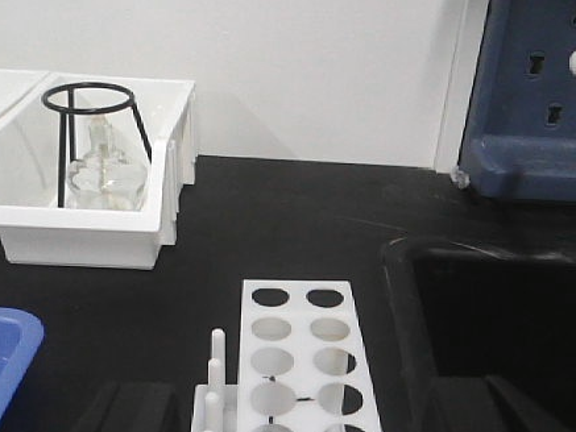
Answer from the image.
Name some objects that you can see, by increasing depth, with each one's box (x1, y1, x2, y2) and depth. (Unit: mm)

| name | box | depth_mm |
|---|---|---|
| black metal ring stand | [41, 82, 152, 208] | 570 |
| clear glass bottle | [66, 115, 146, 211] | 623 |

